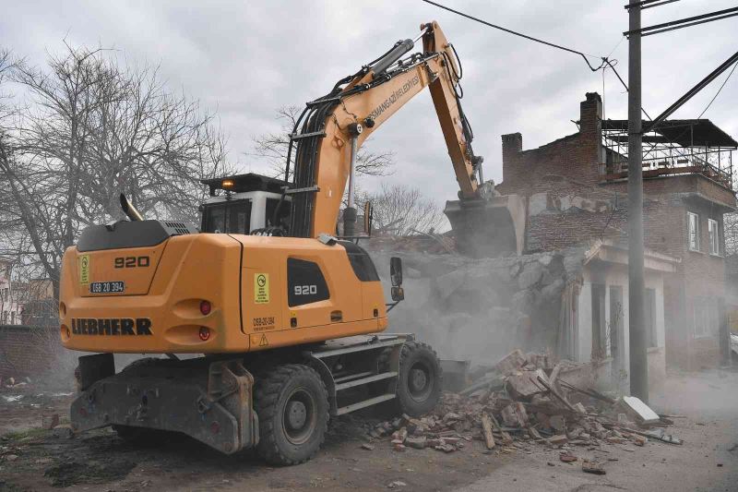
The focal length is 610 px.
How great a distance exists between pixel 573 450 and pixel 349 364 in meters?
3.03

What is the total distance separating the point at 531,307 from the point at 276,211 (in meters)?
6.64

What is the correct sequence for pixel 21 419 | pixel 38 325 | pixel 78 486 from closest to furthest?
pixel 78 486 → pixel 21 419 → pixel 38 325

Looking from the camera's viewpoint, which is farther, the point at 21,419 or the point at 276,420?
the point at 21,419

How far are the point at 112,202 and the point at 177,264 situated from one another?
8.04 m

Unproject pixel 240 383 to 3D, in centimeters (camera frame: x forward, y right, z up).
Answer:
(579, -121, -130)

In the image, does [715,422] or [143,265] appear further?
[715,422]

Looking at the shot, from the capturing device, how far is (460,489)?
19.6 ft

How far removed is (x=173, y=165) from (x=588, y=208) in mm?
14730

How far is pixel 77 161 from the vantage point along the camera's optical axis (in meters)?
12.9

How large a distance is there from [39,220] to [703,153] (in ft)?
74.4

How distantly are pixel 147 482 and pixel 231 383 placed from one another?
1193 millimetres

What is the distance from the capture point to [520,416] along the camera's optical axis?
8.40 metres

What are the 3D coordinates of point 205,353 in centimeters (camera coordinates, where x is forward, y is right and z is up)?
(575, -153, -100)

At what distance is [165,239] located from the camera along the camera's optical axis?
5.91 meters

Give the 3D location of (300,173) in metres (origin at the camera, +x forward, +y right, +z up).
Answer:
(7.65, -0.86, 0.91)

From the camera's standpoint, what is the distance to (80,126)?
13086 mm

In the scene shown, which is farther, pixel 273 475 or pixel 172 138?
pixel 172 138

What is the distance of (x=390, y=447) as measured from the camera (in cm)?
742

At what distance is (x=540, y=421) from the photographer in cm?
852

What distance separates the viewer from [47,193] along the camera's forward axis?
12430 mm

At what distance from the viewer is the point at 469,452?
7406mm

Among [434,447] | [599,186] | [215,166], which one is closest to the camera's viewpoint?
[434,447]
